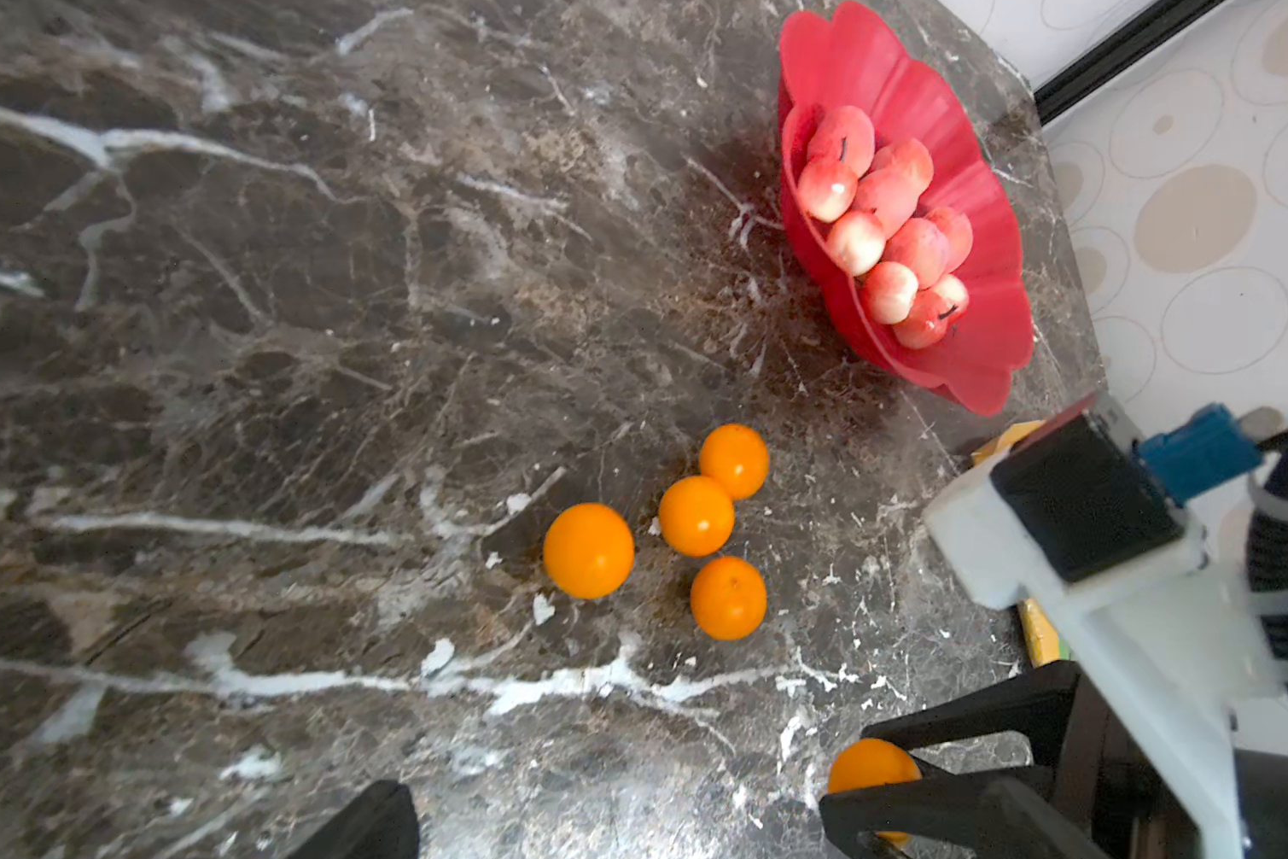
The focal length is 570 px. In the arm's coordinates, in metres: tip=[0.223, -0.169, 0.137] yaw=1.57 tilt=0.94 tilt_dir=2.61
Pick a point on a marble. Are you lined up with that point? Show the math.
Marble: pixel (340, 273)
Spot straight below the gripper: (475, 745)
Offset right in the picture ≈ -0.064 m
Offset up in the picture ≈ 0.148 m
Picture right, in the arm's axes = (cos(yaw), sin(yaw)) = (cos(1.57), sin(1.57)) = (0.001, 1.000)
Picture up, in the arm's axes = (-sin(yaw), cos(yaw)) = (-1.000, 0.001)
Move = offset right · picture right + offset up · picture up = -0.064 · (0.001, 1.000) + 0.148 · (-1.000, 0.001) = (-0.148, -0.064) m
Target = tip + move = (0.223, -0.169) + (-0.148, -0.064) = (0.075, -0.233) m
Distance to move = √((-0.148)² + (-0.064)²) = 0.161 m
Lined up (within 0.02 m)? 0.161 ≥ 0.02, so no
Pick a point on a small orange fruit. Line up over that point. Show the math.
Small orange fruit: pixel (591, 540)
Spot straight below the gripper: (475, 745)
Offset right in the picture ≈ 0.025 m
Offset up in the picture ≈ 0.064 m
Picture right, in the arm's axes = (cos(yaw), sin(yaw)) = (cos(1.57), sin(1.57)) = (0.001, 1.000)
Picture up, in the arm's axes = (-sin(yaw), cos(yaw)) = (-1.000, 0.001)
Move = offset right · picture right + offset up · picture up = 0.025 · (0.001, 1.000) + 0.064 · (-1.000, 0.001) = (-0.064, 0.025) m
Target = tip + move = (0.223, -0.169) + (-0.064, 0.025) = (0.159, -0.144) m
Distance to move = √((-0.064)² + 0.025²) = 0.069 m
Lined up before moving (within 0.02 m)? 0.069 ≥ 0.02, so no
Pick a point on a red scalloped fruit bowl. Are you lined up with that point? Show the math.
Red scalloped fruit bowl: pixel (847, 64)
Spot straight below the gripper: (475, 745)
Offset right in the picture ≈ 0.181 m
Offset up in the picture ≈ 0.375 m
Picture right, in the arm's axes = (cos(yaw), sin(yaw)) = (cos(1.57), sin(1.57)) = (0.001, 1.000)
Picture up, in the arm's axes = (-sin(yaw), cos(yaw)) = (-1.000, 0.001)
Move = offset right · picture right + offset up · picture up = 0.181 · (0.001, 1.000) + 0.375 · (-1.000, 0.001) = (-0.375, 0.181) m
Target = tip + move = (0.223, -0.169) + (-0.375, 0.181) = (-0.152, 0.012) m
Distance to move = √((-0.375)² + 0.181²) = 0.416 m
Lined up (within 0.02 m)? 0.416 ≥ 0.02, so no
